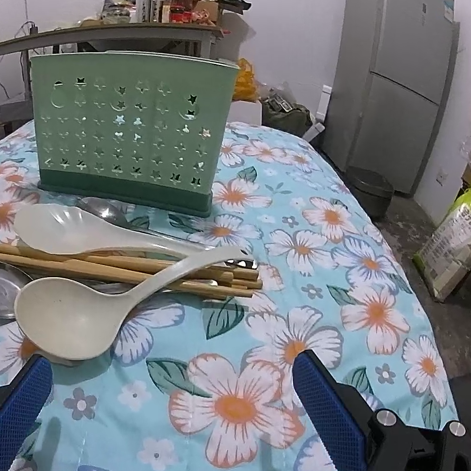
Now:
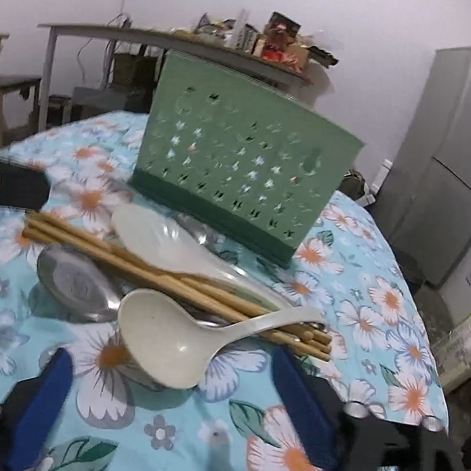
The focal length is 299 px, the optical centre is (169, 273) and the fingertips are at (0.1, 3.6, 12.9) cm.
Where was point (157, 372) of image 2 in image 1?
[59, 349]
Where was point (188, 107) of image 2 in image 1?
[63, 98]
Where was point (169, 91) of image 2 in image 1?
[42, 91]
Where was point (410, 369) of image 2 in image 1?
[367, 283]
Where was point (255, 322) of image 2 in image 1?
[160, 277]
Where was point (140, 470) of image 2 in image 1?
[66, 442]
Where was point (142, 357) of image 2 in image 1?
[42, 338]
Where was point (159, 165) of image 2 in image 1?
[57, 160]
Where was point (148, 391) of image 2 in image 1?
[65, 368]
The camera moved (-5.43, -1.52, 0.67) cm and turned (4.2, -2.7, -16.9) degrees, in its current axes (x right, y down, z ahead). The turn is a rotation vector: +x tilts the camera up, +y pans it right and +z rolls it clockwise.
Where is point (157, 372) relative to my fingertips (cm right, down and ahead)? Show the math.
In image 1: (59, 349)
Lens distortion: too large to triangulate
Depth ~ 13.6 cm
Right of the camera ~ -0.6 cm
Down from the camera ~ 4.7 cm
From the fingertips = (right, down, depth) - fingertips = (-0.6, 4.7, 13.6) - (0.1, 3.6, 12.9) = (-0.7, 1.1, 0.7) cm
Between the fingers? maybe
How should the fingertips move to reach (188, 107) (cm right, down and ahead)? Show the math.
In image 1: (63, 98)
Lens distortion: too large to triangulate
Depth ~ 23.2 cm
Right of the camera ~ 1.7 cm
Down from the camera ~ -14.6 cm
From the fingertips = (right, down, depth) - fingertips = (1.7, -14.6, 23.2) - (0.1, 3.6, 12.9) = (1.6, -18.2, 10.3) cm
Between the fingers? no
